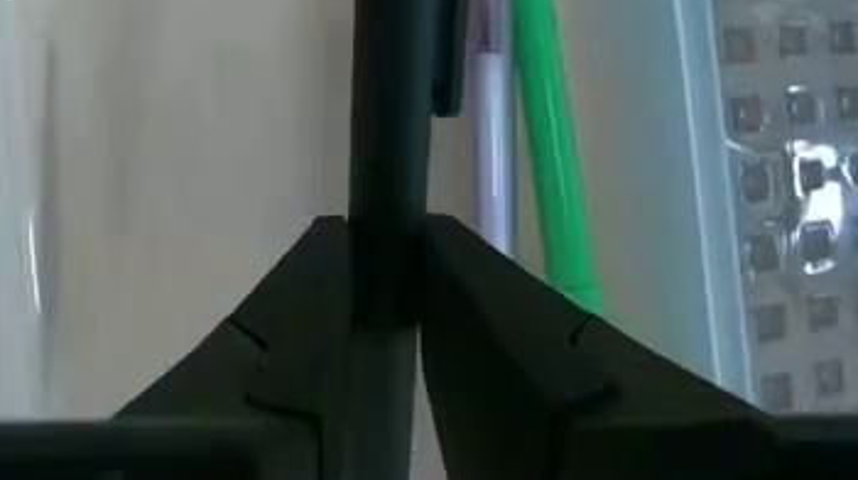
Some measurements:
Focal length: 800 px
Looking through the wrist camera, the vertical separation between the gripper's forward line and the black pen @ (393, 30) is 1.2 inches up.
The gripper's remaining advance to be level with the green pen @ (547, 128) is 2.3 inches.
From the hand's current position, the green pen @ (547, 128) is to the right.
